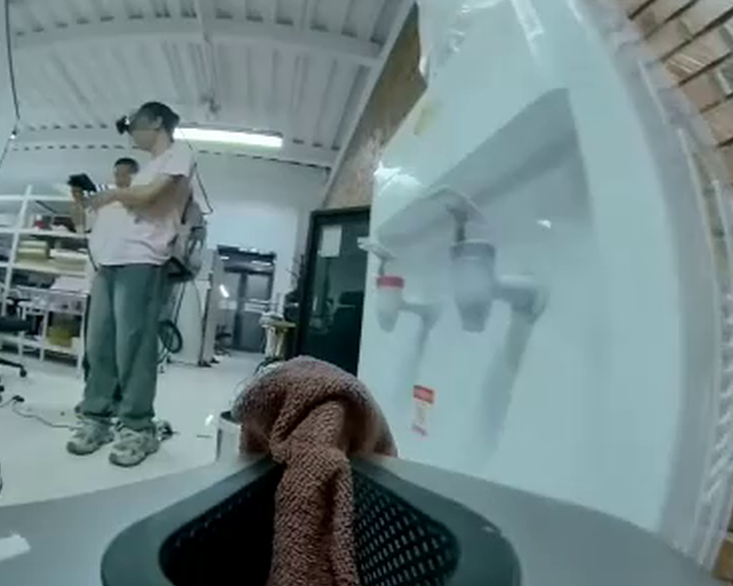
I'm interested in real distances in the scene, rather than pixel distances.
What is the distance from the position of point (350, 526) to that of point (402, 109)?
1759 millimetres

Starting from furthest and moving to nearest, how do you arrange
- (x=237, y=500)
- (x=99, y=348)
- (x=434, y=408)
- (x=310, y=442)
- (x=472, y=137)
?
(x=99, y=348) → (x=434, y=408) → (x=472, y=137) → (x=310, y=442) → (x=237, y=500)

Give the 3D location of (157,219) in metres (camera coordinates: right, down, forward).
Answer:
(-0.851, -0.315, 1.047)

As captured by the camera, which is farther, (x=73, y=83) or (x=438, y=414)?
(x=73, y=83)

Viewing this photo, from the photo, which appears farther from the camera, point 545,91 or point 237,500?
point 545,91

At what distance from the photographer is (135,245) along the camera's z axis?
3.280ft

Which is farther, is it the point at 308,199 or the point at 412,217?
the point at 308,199

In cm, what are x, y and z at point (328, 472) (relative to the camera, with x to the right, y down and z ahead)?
(-1.0, 5.5, 8.3)

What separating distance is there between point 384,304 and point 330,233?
2.547 feet

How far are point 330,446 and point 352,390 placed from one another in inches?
0.81

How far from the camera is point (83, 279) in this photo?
7.476 feet

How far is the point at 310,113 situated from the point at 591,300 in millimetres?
3403

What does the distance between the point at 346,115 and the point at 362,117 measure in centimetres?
68.8

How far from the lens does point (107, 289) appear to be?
98.0 centimetres

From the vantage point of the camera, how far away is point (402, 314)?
316mm

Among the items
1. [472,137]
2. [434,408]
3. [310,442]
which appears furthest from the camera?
[434,408]

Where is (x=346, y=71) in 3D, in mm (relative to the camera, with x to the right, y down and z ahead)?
(-113, -1927, 2306)

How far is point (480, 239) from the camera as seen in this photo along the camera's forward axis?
16.0 centimetres

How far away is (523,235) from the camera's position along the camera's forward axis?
183 millimetres

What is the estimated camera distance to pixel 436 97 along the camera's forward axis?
0.231m

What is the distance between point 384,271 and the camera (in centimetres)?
26.2

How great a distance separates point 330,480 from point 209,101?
3.370m

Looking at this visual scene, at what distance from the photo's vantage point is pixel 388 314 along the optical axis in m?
0.259
